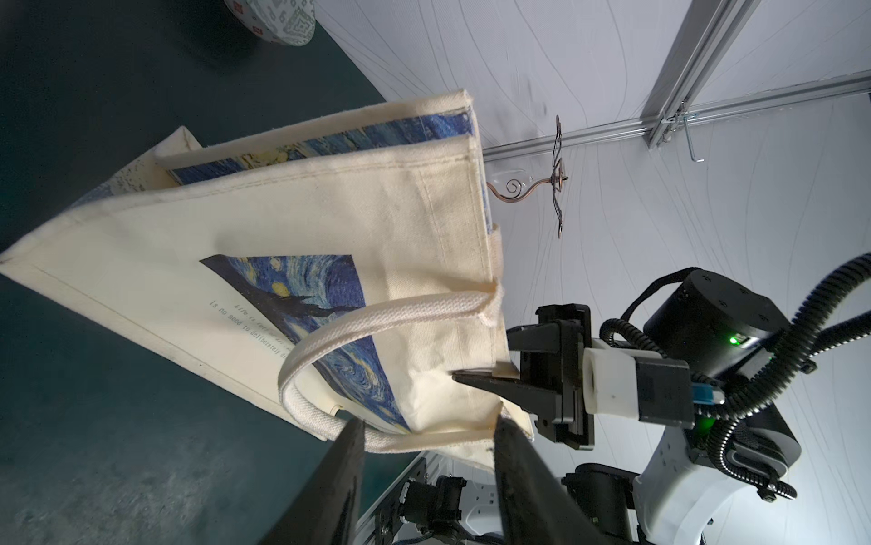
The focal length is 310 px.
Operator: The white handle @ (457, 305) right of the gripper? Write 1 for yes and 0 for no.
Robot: 1
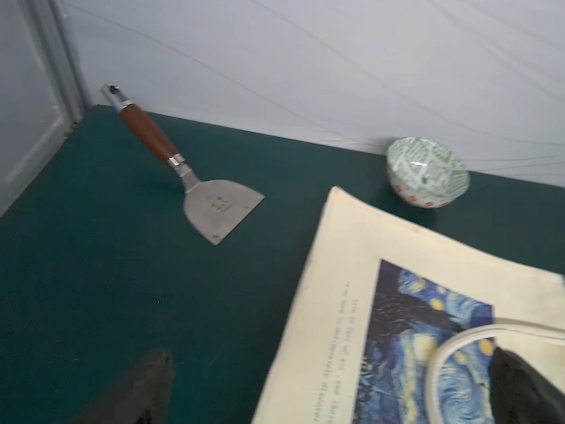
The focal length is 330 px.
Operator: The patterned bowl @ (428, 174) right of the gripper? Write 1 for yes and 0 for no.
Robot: 1
